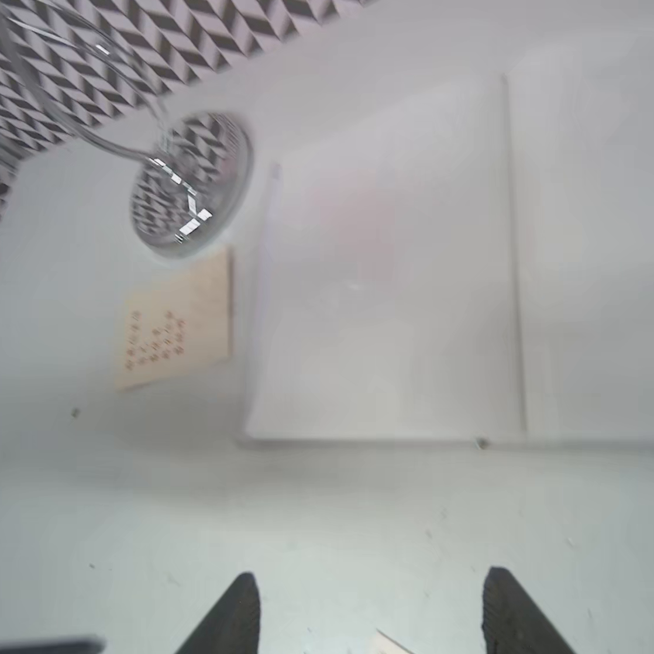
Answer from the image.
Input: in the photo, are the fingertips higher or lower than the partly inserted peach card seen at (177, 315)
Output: Lower.
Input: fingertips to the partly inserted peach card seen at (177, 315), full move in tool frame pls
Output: Left: 15.4 cm; down: 4.3 cm; forward: 28.7 cm.
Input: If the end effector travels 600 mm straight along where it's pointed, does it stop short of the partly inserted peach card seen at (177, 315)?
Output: No.
